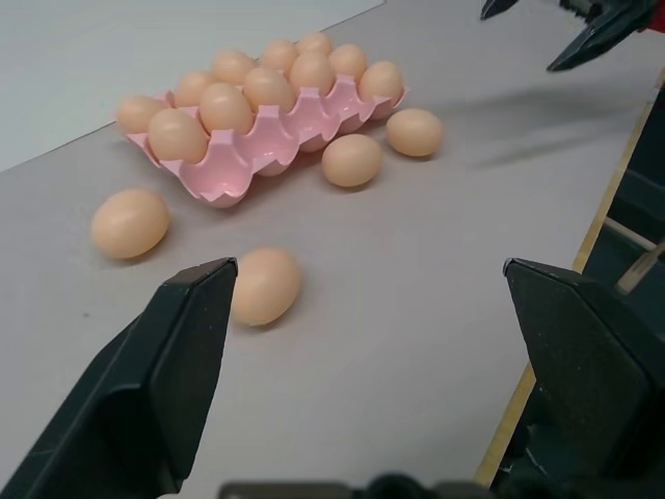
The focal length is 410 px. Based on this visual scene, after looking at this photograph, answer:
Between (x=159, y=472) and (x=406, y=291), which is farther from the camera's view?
(x=406, y=291)

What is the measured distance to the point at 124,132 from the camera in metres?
0.30

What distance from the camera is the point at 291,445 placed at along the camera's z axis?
186 mm

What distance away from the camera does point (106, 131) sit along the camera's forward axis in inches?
13.81

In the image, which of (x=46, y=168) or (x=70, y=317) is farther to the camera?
(x=46, y=168)

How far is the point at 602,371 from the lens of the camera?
2.68 inches

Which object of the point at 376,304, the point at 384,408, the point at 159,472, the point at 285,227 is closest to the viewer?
the point at 159,472

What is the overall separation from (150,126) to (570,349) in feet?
0.95

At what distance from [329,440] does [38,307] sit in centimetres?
17.8

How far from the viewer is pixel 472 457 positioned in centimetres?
18.7

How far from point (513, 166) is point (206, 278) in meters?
0.32

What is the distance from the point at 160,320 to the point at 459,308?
20.2 centimetres

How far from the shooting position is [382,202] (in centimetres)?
30.1

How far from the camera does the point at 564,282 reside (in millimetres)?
80

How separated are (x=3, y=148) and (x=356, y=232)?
0.29 m

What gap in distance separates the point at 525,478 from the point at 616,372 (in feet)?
0.08

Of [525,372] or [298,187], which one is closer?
[525,372]

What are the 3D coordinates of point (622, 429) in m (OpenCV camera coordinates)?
(0.045, 0.028, 0.063)

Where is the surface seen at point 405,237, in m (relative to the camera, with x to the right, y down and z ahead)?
(0.049, -0.009, 0.277)

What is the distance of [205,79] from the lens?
1.052ft

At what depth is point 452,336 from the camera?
228 mm

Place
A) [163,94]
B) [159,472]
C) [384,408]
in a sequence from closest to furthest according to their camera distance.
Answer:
[159,472] → [384,408] → [163,94]

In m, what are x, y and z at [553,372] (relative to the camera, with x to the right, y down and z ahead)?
(0.045, 0.025, 0.083)
